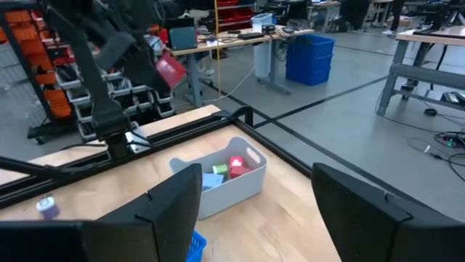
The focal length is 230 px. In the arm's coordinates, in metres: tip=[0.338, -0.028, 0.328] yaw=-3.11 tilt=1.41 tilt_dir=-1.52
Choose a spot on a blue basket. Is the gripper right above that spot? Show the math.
Blue basket: at (199, 242)
Where the gripper would land: below the image
Gap right in the image ≈ -0.093 m
Gap up in the image ≈ 0.160 m
Image right, in the arm's axes = (cos(yaw), sin(yaw)) = (cos(-3.11), sin(-3.11)) = (-1.000, -0.032)
Image up, in the arm's axes = (-sin(yaw), cos(yaw)) = (0.032, -1.000)
Move = gap right × image right + gap up × image up = -0.093 × (-1.000, -0.032) + 0.160 × (0.032, -1.000) = (0.098, -0.157) m
Target = tip + move = (0.338, -0.028) + (0.098, -0.157) = (0.436, -0.185) m
Length of the move = √(0.098² + (-0.157)²) = 0.185 m
Lined up (within 0.02 m)? 0.185 ≥ 0.02, so no
